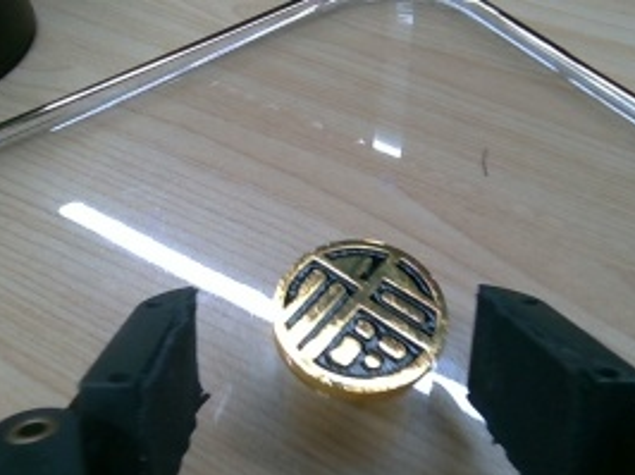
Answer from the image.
1 centimetre wide hole, the gold knob at column 359, row 318 pass or not
Yes or no? no
what is distance of the gold knob at column 359, row 318 to the camera
No need to be exact. about 10 centimetres
